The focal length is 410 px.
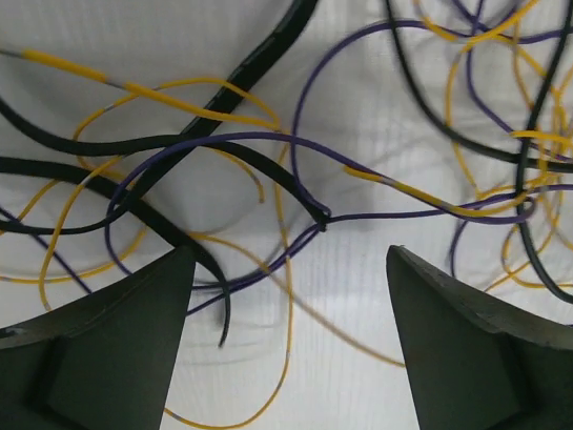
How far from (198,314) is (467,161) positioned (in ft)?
0.405

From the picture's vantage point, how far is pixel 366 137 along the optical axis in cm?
14.3

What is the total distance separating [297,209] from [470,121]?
0.070 metres

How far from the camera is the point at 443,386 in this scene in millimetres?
95

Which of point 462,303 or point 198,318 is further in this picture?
point 198,318

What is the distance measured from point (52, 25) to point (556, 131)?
171 millimetres

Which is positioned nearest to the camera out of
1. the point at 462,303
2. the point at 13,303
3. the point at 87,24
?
the point at 462,303

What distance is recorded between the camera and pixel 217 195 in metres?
0.147

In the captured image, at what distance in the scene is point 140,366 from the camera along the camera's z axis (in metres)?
0.101

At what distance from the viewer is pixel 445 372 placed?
0.307 feet

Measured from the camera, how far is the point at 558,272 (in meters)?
0.187

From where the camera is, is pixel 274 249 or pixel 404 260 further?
pixel 274 249

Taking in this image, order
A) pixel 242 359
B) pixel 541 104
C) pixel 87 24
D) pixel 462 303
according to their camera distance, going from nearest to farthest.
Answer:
pixel 462 303
pixel 87 24
pixel 541 104
pixel 242 359

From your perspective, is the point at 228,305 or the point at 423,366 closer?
the point at 423,366

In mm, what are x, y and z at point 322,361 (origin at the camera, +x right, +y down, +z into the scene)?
(17, 70, 197)

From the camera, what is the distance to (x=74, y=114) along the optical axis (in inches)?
5.03

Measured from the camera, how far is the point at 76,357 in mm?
72

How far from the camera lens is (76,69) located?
12.1 cm

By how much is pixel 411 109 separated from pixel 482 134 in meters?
0.030

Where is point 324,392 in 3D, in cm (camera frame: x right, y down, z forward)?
(1.9, 9.0, 21.0)

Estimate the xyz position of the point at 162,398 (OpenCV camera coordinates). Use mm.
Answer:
(-35, 52, 117)

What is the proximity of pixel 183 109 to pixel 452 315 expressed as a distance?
97mm
